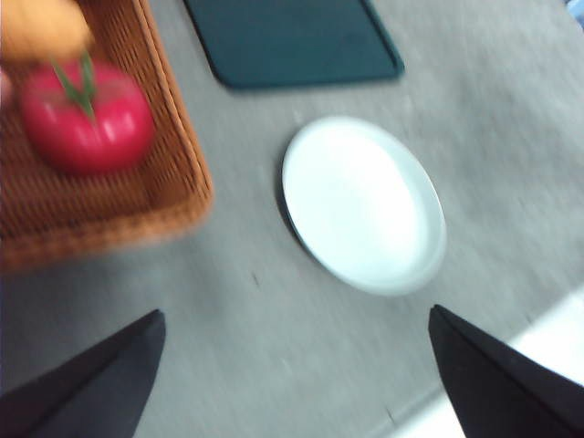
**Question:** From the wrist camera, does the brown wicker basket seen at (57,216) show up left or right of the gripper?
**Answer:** left

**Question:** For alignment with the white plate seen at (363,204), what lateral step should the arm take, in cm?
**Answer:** 6.6 centimetres to the right

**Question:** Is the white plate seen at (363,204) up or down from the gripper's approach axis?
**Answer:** down

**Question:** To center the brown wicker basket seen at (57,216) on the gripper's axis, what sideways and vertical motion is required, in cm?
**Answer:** 17.5 centimetres to the left / 3.3 centimetres down

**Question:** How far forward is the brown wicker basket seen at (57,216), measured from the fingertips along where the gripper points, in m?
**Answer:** 0.178 metres

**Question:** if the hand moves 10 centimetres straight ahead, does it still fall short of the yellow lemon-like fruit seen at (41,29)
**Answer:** yes

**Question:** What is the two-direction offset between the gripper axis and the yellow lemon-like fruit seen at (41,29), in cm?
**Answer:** 18.4 centimetres to the left / 9.4 centimetres up

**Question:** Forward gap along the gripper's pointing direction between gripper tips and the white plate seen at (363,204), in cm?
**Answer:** 30.5 centimetres

